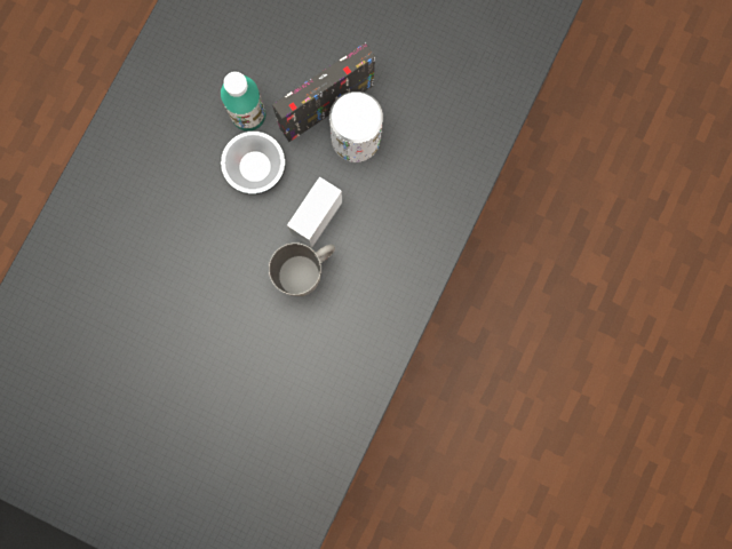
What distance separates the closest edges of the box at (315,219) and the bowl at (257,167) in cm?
5.8cm

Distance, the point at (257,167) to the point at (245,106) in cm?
11.3cm

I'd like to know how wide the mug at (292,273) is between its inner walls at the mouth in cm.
7.0cm

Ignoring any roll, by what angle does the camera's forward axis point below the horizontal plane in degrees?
83°

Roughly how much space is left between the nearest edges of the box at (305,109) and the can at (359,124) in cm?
1.7cm

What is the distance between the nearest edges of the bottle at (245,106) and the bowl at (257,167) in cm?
1.0cm

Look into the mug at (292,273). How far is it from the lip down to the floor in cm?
8.6cm

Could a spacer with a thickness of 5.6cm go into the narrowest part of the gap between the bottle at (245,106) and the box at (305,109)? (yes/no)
no

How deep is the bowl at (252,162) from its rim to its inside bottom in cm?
2.5cm

